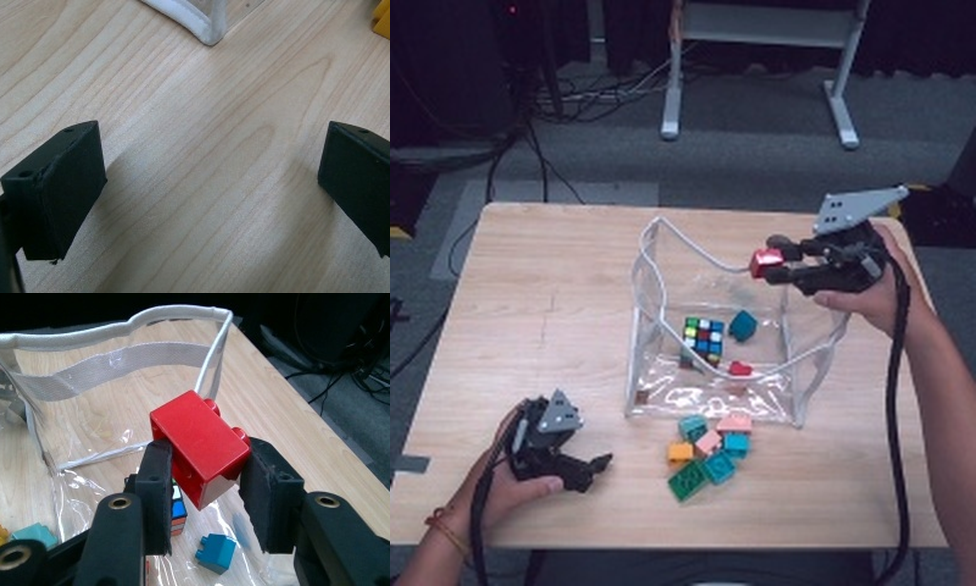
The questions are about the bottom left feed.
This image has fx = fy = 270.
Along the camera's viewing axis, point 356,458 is 41.7cm out.
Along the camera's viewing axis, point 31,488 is 30.9cm out.
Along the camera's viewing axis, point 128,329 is 19.2cm out.
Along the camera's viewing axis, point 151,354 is 25.1cm out.
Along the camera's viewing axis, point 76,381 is 20.9cm out.
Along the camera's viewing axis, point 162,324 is 55.5cm out.
